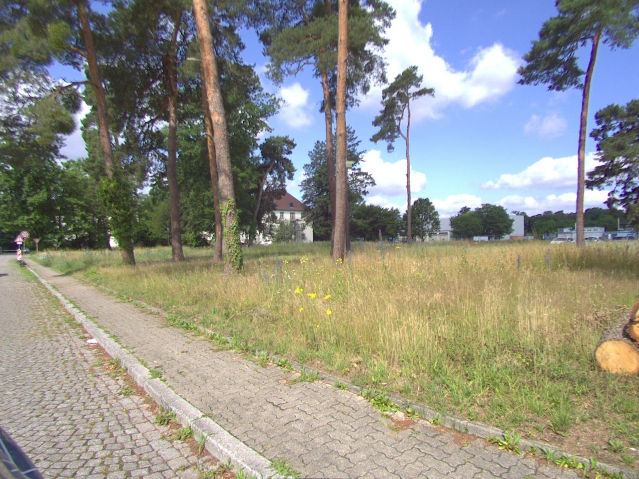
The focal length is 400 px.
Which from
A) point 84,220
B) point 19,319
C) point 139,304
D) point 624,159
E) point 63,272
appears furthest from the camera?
point 84,220

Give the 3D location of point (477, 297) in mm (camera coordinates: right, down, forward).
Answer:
(2317, 837, 5898)

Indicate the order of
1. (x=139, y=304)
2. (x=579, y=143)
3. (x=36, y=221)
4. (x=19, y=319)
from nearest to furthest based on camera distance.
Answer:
(x=19, y=319), (x=139, y=304), (x=579, y=143), (x=36, y=221)

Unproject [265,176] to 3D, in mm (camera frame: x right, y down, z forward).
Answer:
(-8744, -9907, 63976)

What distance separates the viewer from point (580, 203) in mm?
27541

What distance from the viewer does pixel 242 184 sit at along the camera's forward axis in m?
60.5

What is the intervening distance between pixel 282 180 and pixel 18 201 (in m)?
38.1

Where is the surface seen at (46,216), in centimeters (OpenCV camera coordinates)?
(-4077, -331, 5883)

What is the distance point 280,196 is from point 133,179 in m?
42.8

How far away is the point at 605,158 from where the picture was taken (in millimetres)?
32800

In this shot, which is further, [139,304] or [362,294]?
[139,304]

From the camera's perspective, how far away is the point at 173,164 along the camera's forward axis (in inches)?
1021

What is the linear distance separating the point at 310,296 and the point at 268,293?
0.83 meters

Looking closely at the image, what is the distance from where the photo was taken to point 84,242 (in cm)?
6589

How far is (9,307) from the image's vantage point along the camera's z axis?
32.3 ft

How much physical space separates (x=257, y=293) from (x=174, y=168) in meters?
20.9

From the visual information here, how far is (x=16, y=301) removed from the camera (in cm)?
1118

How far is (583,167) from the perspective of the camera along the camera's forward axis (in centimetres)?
2736

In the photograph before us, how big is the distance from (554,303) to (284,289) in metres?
4.60

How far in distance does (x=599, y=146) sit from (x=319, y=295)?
38904mm

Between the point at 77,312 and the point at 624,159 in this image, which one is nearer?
the point at 77,312

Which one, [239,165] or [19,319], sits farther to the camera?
[239,165]

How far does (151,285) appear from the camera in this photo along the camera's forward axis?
1070 cm
